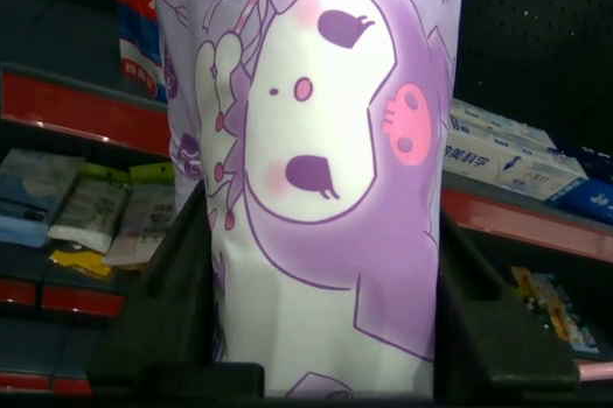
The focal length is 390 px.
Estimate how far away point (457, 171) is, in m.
0.479
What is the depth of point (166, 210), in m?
0.718
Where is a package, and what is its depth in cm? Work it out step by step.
Location: (14, 209)
Endpoints: (0, 241), (42, 152)
Size in pixels = √((42 − 0)² + (241 − 152)²) = 98 px
True size ≈ 18.3 cm
Depth = focal length × true size ÷ size in pixels = 390 × 18.3 ÷ 98 = 72.8 cm
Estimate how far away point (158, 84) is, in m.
0.371
